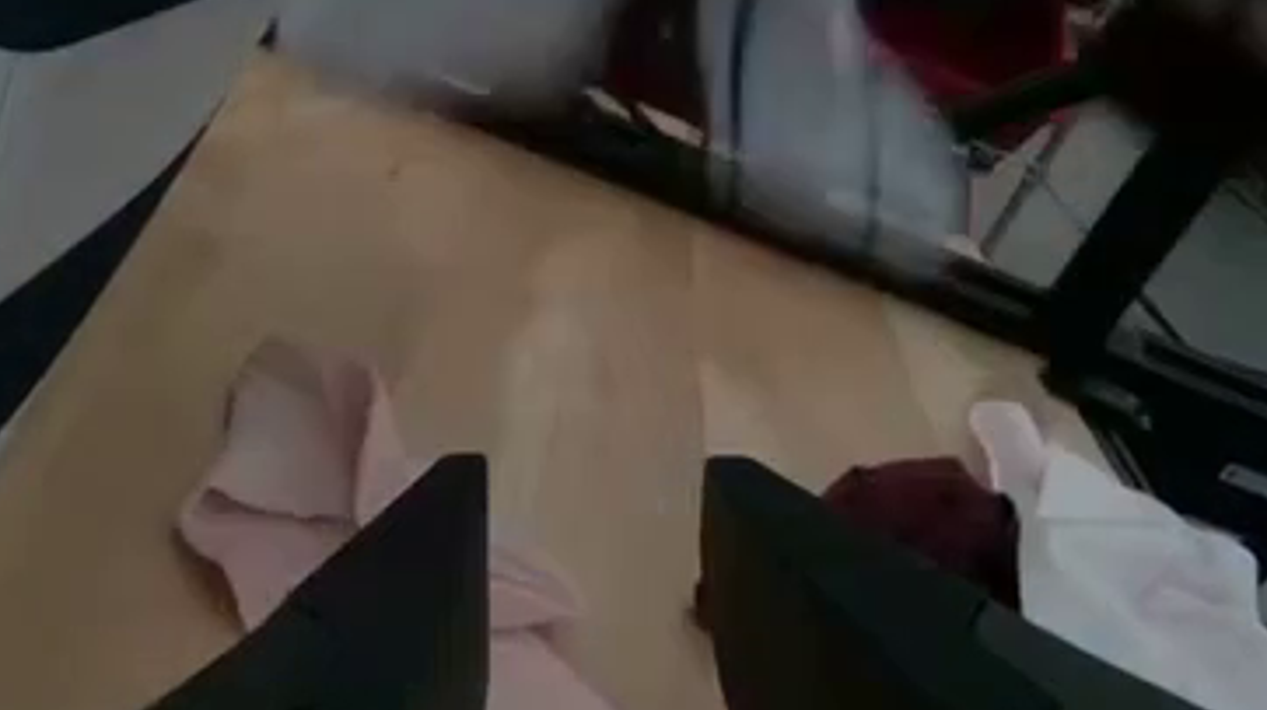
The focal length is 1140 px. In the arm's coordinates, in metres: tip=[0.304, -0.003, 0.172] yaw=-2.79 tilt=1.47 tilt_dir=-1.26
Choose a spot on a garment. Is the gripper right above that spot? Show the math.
Garment: pixel (316, 466)
Going straight down, the gripper lands: below the image
Offset right in the image ≈ -0.013 m
Offset up in the image ≈ 0.224 m
Image right, in the arm's axes = (cos(yaw), sin(yaw)) = (cos(-2.79), sin(-2.79)) = (-0.939, -0.344)
Image up, in the arm's axes = (-sin(yaw), cos(yaw)) = (0.344, -0.939)
Move = offset right × image right + offset up × image up = -0.013 × (-0.939, -0.344) + 0.224 × (0.344, -0.939) = (0.089, -0.206) m
Goal = tip + move = (0.304, -0.003) + (0.089, -0.206) = (0.393, -0.209) m
Length of the move = √(0.089² + (-0.206)²) = 0.224 m
Lined up (within 0.02 m)? 0.224 ≥ 0.02, so no
